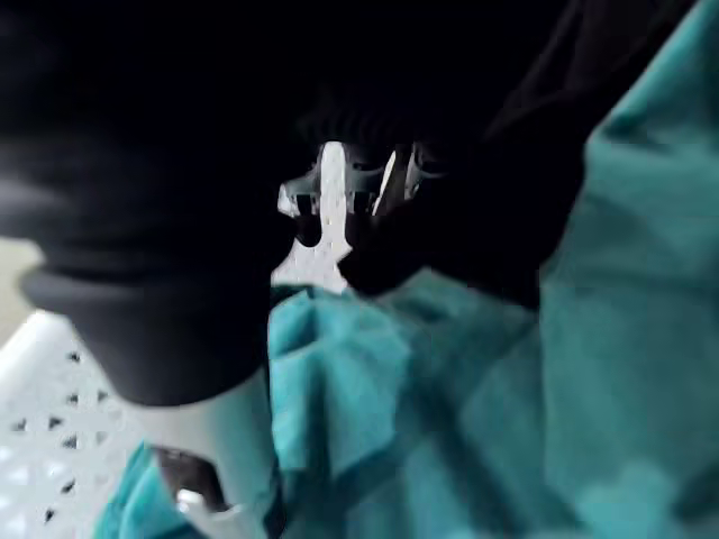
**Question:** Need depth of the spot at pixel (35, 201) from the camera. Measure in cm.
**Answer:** 4.0 centimetres.

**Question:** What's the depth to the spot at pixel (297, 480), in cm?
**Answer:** 10.3 centimetres.

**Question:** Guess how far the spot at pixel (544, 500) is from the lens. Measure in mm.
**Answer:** 86 millimetres.

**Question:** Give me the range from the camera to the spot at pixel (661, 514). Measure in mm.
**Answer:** 75 millimetres.

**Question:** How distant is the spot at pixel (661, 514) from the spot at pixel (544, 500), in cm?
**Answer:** 2.4 centimetres.

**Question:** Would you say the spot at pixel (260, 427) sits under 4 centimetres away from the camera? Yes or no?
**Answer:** No.

